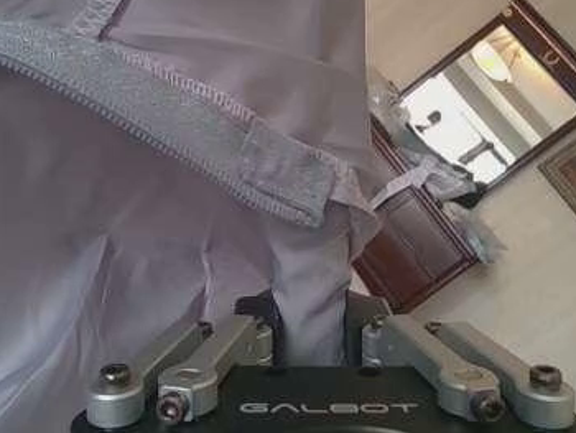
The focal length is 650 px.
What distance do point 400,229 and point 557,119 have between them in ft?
3.428

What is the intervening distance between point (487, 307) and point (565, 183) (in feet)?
2.430

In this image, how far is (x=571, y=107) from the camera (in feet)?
10.658

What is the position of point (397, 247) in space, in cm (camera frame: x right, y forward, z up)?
(50.6, 301.6, -14.0)

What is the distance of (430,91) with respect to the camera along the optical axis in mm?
3427

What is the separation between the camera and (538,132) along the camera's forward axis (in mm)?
3285

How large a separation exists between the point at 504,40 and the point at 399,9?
609 millimetres

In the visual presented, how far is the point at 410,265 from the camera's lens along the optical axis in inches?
117.92

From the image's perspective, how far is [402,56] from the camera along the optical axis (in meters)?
3.544

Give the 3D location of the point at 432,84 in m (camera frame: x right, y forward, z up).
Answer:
(0.774, 3.428, 0.711)

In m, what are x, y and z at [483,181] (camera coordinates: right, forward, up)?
(0.997, 3.305, 0.181)

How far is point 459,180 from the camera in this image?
119.30 inches

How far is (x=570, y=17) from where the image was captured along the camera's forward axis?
331.8 cm

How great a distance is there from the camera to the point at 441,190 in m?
3.029

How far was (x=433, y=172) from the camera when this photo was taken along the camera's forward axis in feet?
9.841
